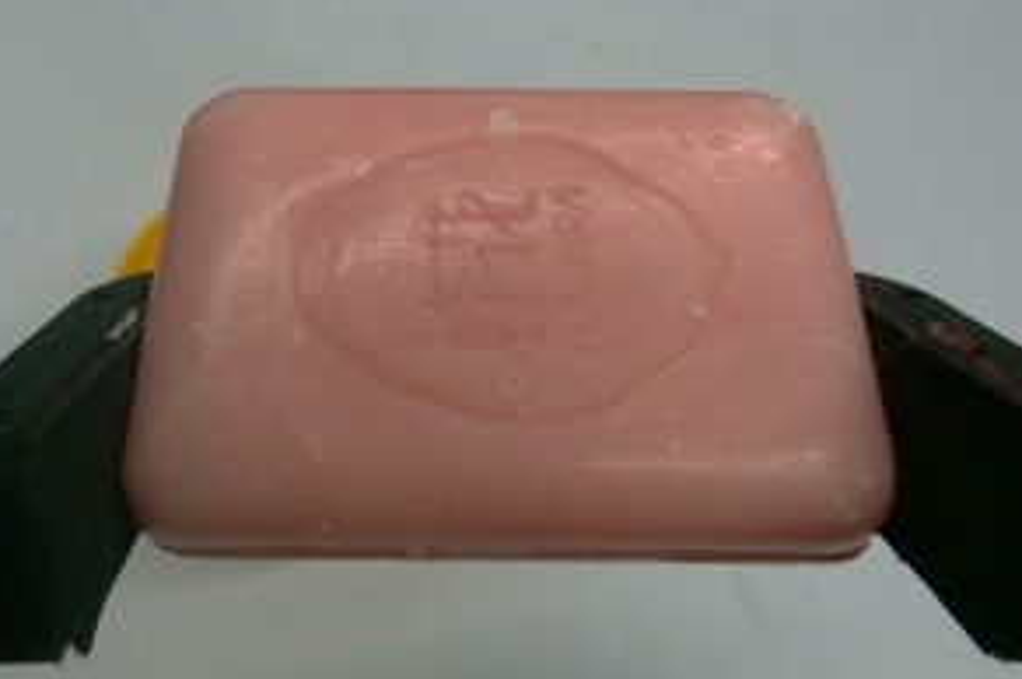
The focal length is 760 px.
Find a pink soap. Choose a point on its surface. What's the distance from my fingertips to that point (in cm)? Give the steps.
Where the fingertips would meet: at (489, 309), depth ≈ 11.2 cm
Pink soap: at (505, 351), depth ≈ 7.4 cm
Forward = object depth - fingertip depth = 7.4 - 11.2 = -3.8 cm
Right of the fingertips ≈ -0.2 cm
Down from the fingertips ≈ 0.2 cm
Distance = sqrt(forward^2 + right^2 + down^2) = sqrt((-3.8)^2 + (-0.2)^2 + 0.2^2) = 3.8 cm
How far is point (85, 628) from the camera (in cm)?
6.9
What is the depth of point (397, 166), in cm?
8.2
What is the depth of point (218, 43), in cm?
30.1
